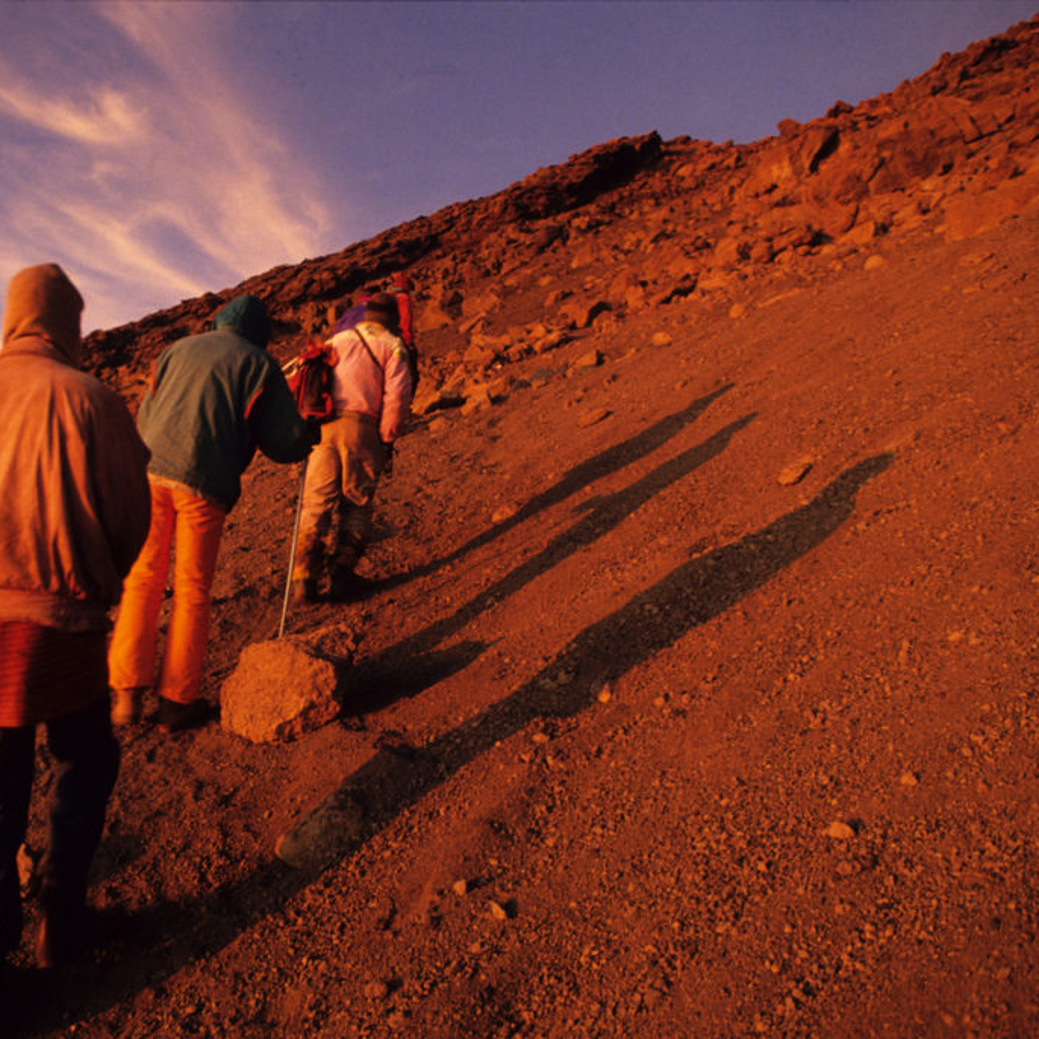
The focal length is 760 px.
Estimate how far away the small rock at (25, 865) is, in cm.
277.3
